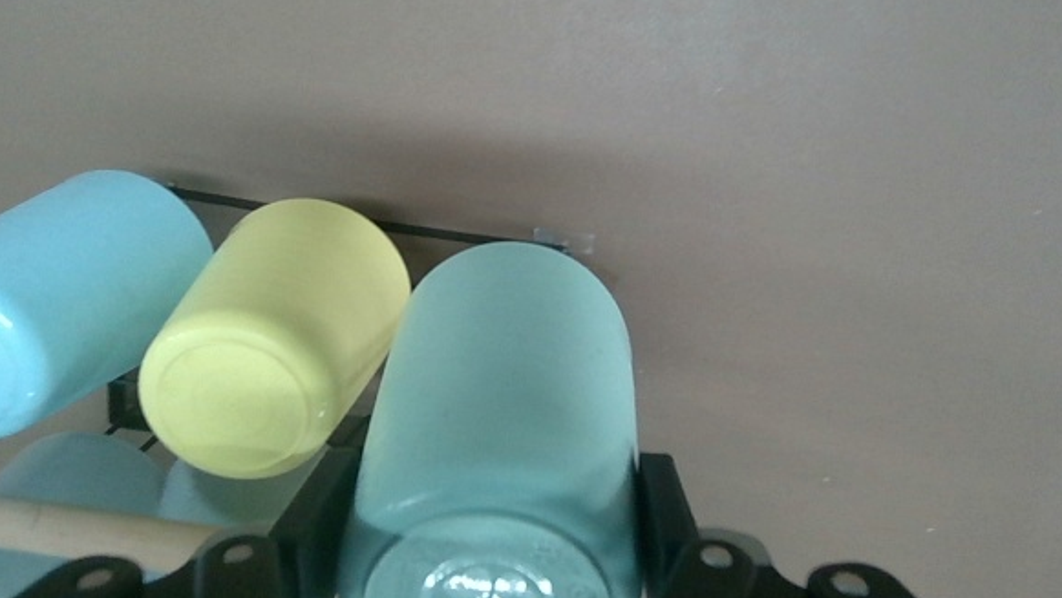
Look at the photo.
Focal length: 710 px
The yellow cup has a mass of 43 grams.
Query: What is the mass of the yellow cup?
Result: 43 grams
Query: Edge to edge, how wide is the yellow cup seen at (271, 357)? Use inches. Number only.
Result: 2.4
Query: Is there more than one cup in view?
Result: Yes, there is more than one cup in view.
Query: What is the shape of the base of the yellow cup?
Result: The base of the yellow cup is round.
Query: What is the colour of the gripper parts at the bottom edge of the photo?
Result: Black
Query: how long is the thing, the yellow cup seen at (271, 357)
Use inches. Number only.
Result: 3.8
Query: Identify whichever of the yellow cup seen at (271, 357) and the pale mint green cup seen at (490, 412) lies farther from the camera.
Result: yellow cup
